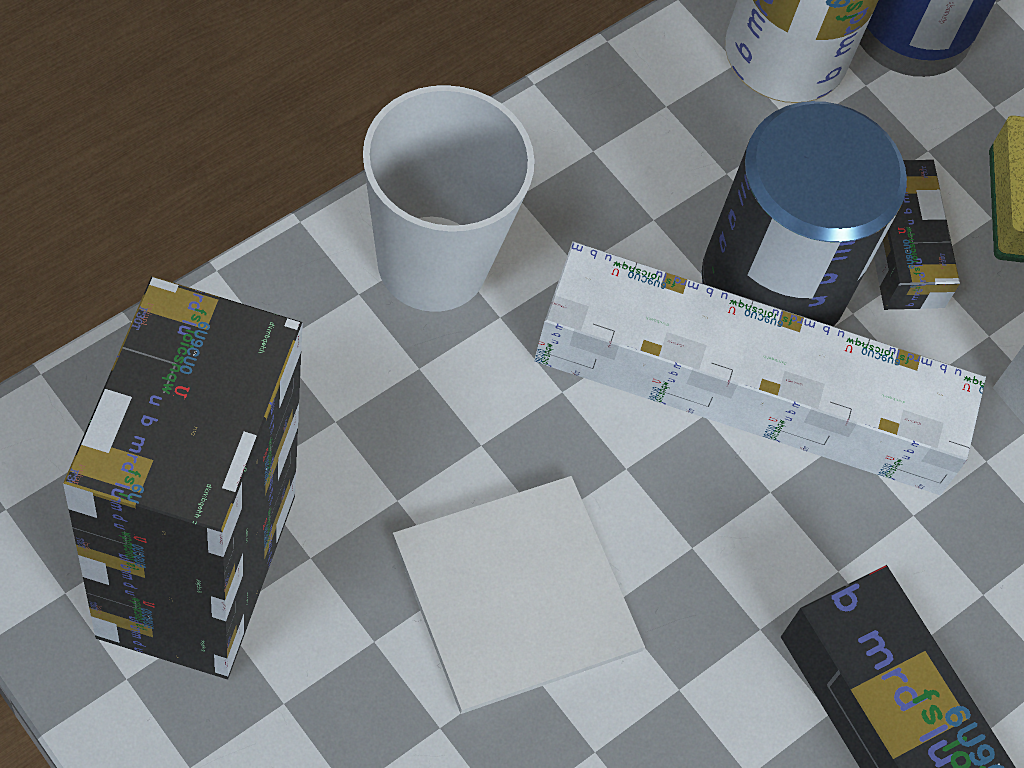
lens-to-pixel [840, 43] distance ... 1022mm
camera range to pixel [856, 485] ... 975mm
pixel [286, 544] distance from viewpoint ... 930mm
